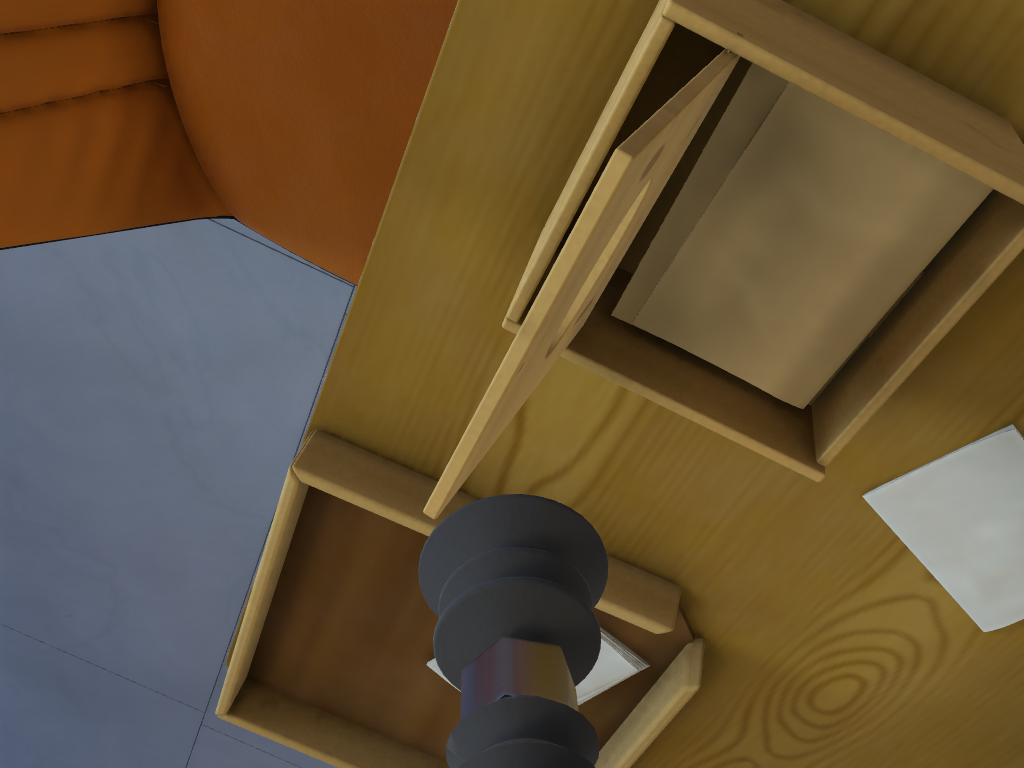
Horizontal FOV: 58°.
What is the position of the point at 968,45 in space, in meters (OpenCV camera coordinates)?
(0.151, -0.112, 0.307)

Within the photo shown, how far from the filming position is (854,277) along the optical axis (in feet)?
1.018

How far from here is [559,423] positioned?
16.99 inches

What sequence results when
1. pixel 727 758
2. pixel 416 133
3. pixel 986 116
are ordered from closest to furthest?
pixel 986 116 → pixel 416 133 → pixel 727 758

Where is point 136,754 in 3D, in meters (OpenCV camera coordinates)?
(-0.888, 0.876, 2.197)

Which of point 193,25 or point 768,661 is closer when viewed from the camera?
point 768,661

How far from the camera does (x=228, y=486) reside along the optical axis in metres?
1.609

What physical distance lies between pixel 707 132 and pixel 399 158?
379mm

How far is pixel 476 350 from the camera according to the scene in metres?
0.418

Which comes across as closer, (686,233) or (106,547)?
(686,233)

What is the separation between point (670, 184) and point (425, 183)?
99mm

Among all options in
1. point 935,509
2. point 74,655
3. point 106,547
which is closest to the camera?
point 935,509

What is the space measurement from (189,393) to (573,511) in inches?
58.43

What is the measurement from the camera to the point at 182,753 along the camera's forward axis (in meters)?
2.149

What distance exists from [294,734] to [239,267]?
89.6cm

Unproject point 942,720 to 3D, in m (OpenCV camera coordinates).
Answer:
(0.226, 0.177, 0.489)

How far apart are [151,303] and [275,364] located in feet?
0.680

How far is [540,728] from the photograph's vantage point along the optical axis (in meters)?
0.093

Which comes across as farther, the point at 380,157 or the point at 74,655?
the point at 74,655

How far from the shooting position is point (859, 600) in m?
0.454

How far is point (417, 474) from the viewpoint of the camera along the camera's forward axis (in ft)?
1.523

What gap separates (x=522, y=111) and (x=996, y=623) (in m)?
0.326

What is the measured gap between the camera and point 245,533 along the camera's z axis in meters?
1.669
